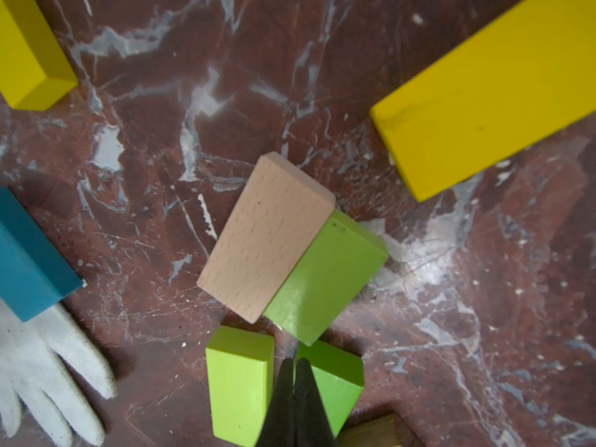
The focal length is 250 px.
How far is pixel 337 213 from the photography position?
3.54 inches

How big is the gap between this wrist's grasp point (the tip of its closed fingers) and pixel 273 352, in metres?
0.029

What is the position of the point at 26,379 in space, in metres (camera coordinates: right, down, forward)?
(-0.190, 0.101, 0.171)

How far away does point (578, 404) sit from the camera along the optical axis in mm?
104

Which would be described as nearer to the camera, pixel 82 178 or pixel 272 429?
pixel 272 429

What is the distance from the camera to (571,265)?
0.088 m

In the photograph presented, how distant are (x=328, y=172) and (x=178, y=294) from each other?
0.311ft

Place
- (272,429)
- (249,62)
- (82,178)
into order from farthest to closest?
1. (82,178)
2. (249,62)
3. (272,429)

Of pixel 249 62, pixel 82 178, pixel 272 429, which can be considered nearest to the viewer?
pixel 272 429

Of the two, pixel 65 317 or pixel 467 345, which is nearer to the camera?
pixel 467 345

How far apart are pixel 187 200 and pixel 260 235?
0.041 m

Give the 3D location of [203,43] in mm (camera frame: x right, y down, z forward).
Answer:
(-33, -58, 87)

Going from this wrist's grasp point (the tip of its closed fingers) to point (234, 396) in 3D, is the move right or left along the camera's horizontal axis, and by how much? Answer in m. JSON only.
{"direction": "left", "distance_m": 0.030}

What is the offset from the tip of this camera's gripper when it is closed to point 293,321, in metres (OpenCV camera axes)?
(-0.001, -0.014, 0.007)

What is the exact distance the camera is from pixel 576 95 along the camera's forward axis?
61 millimetres

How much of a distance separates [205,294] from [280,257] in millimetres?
55

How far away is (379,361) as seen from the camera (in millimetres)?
117

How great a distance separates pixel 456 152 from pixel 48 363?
25.3 cm

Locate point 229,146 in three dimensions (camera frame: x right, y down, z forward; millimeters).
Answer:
(-27, -28, 97)

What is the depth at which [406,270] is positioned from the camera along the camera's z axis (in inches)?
3.93

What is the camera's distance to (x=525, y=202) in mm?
84

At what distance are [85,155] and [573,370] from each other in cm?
21.9

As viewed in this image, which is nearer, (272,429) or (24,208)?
(272,429)

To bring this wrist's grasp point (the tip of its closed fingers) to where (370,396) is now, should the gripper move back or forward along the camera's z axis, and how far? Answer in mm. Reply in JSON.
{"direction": "forward", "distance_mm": 29}

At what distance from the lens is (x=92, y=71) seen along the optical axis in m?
0.098

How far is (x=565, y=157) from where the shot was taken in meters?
0.078

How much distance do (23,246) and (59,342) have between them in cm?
6.3
